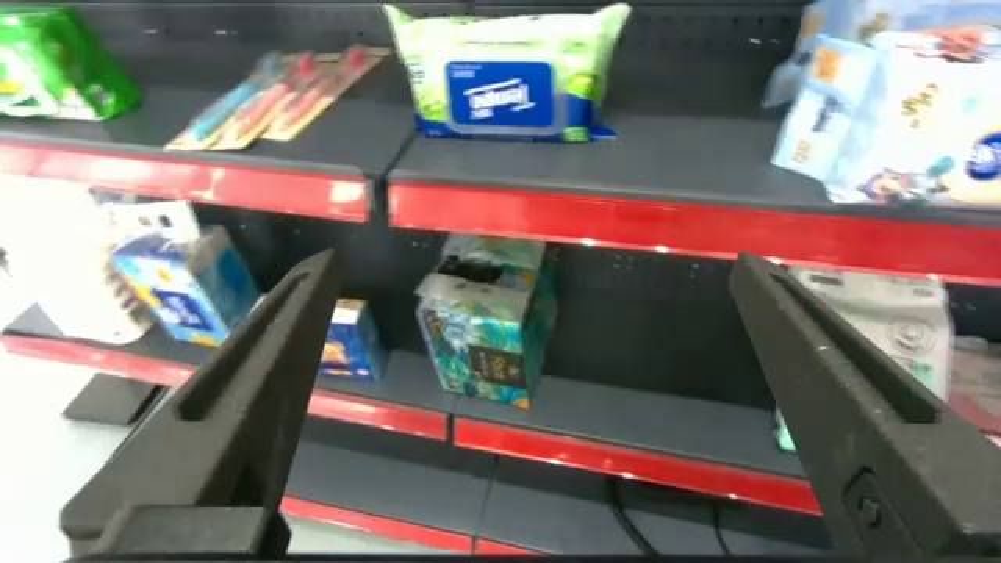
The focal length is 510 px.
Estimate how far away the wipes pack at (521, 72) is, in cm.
44.0
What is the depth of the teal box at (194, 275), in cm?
74.7
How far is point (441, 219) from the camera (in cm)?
44.2
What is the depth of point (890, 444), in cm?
7.0
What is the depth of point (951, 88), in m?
0.31
